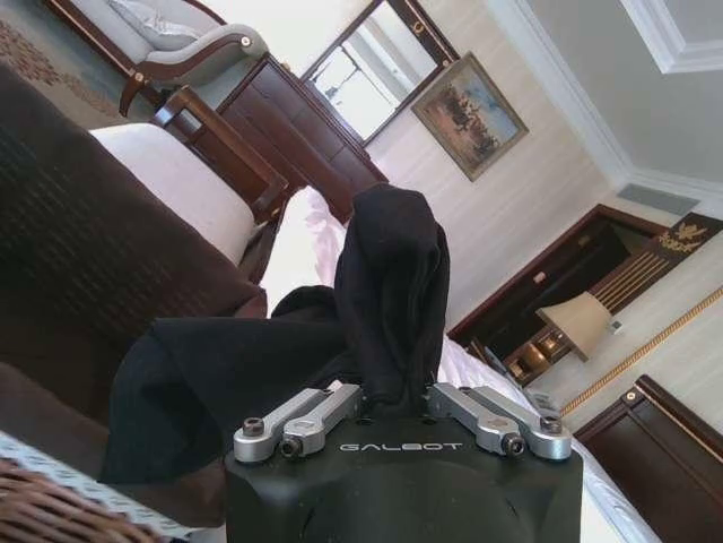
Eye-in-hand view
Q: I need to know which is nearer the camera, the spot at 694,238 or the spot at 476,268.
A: The spot at 694,238
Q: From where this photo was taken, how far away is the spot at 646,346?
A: Around 8.6 ft
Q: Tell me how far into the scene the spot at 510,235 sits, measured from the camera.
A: Around 12.9 ft
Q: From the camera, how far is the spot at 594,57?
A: Around 10.0 ft
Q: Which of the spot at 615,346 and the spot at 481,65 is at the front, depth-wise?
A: The spot at 615,346
